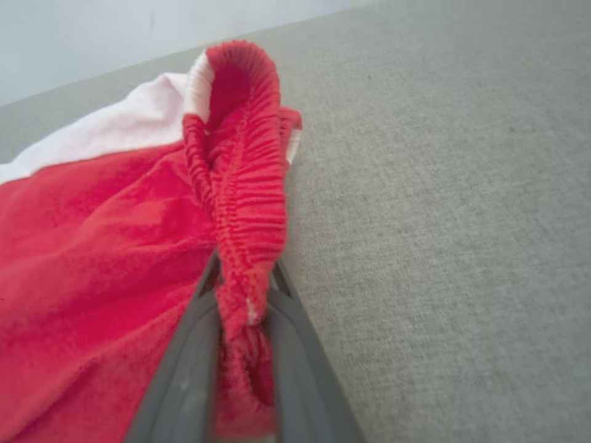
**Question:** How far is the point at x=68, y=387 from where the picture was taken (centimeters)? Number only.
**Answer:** 8.1

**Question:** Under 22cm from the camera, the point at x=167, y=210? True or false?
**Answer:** True

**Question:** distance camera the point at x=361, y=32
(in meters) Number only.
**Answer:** 0.236

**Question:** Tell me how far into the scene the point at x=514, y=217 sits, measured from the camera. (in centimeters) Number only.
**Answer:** 12.1

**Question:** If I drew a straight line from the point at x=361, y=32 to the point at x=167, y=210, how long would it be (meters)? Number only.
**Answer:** 0.215

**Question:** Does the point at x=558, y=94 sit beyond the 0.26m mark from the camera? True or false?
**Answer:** False

